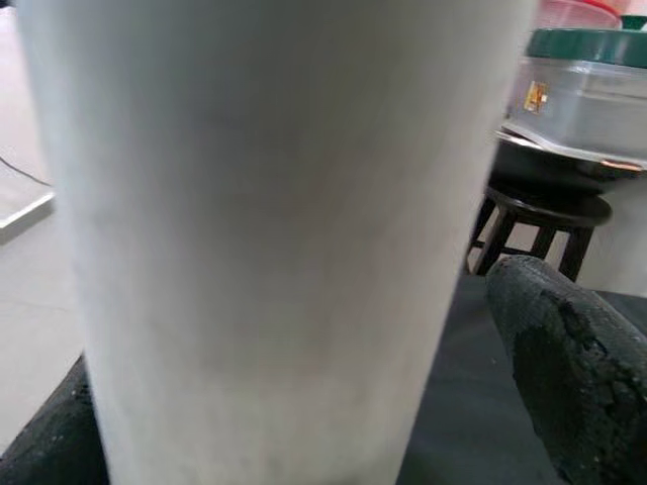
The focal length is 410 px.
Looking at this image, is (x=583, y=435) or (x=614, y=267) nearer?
(x=583, y=435)

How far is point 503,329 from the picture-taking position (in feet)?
0.283

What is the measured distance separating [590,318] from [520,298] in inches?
0.63

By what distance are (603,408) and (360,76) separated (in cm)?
5.8

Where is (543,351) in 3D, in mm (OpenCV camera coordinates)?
(37, 19, 70)

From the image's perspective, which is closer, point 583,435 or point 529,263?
point 583,435

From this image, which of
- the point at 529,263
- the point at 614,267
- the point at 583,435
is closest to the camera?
the point at 583,435

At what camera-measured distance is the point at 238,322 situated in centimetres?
5.3

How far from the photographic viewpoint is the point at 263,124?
43mm

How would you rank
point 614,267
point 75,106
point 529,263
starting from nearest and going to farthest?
1. point 75,106
2. point 529,263
3. point 614,267

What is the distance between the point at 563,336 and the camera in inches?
2.65

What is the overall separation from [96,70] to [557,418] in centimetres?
7.9

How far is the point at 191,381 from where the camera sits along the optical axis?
0.056m

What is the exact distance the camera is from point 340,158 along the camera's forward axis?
0.148 feet

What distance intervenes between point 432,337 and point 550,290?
0.085ft

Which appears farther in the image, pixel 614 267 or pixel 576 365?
pixel 614 267

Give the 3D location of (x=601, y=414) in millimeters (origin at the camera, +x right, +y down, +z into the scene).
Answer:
(40, 25, 59)

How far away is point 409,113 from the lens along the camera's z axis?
0.045 meters

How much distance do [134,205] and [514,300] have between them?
0.072 m

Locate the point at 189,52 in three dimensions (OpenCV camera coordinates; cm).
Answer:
(-1.2, -1.7, 3.7)

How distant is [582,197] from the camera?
29.66 inches

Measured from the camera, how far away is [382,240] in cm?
5.0
